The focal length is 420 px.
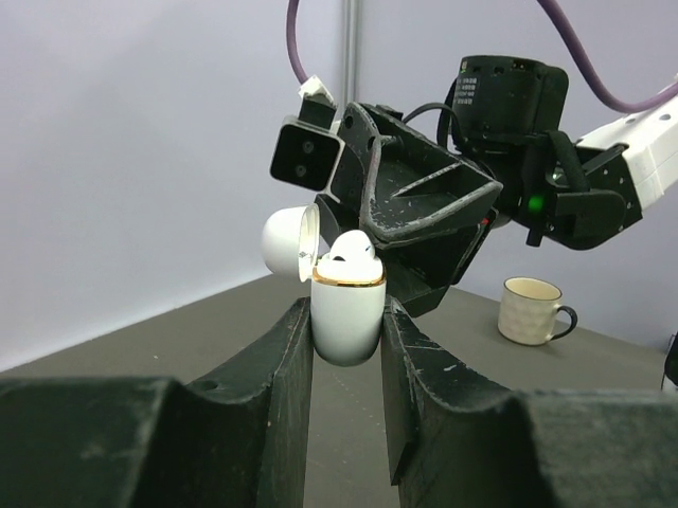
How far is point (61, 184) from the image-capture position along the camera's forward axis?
1.959ft

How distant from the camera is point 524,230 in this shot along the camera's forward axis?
2.705 ft

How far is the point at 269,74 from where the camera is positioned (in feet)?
2.704

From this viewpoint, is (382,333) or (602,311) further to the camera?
(602,311)

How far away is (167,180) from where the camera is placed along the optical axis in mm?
719

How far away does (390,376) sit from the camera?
0.339 feet

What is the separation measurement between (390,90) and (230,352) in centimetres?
66.7

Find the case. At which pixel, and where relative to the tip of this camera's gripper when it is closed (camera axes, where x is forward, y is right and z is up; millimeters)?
(348,322), offset (-33, 0, 0)

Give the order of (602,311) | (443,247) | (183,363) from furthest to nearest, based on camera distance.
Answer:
1. (602,311)
2. (183,363)
3. (443,247)

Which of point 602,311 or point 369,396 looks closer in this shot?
point 369,396

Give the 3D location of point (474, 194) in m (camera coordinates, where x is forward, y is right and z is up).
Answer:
(0.179, 0.056, 0.026)

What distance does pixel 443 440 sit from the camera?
0.168 ft

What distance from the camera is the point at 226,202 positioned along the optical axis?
822mm

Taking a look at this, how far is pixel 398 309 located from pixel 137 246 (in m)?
0.684

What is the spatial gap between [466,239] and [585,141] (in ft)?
0.597

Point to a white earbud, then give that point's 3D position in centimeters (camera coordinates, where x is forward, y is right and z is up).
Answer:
(351,255), at (12.3, 0.2, 0.0)

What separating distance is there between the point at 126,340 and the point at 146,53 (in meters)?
0.453

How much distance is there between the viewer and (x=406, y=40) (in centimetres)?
88.4

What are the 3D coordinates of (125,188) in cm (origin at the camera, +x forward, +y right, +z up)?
(66.7, -35.5, 10.7)
